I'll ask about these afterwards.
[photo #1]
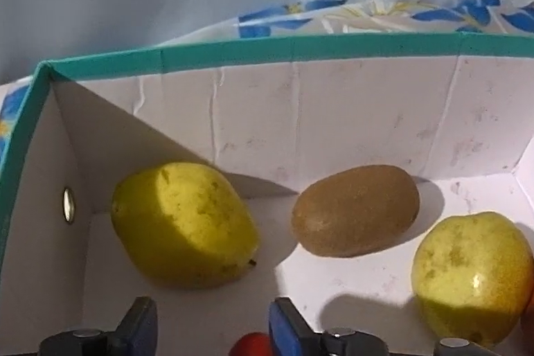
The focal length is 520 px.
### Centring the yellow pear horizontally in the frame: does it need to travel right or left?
Right.

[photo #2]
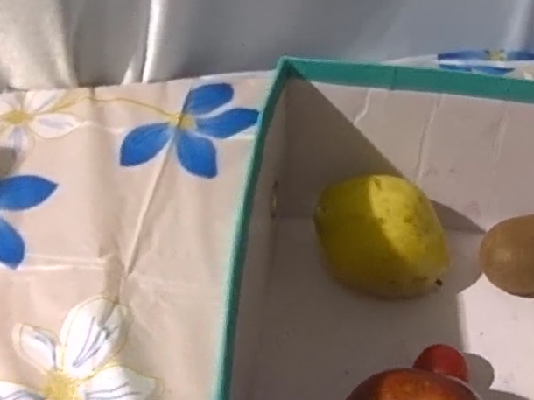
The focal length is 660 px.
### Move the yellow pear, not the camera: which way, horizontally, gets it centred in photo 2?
Left.

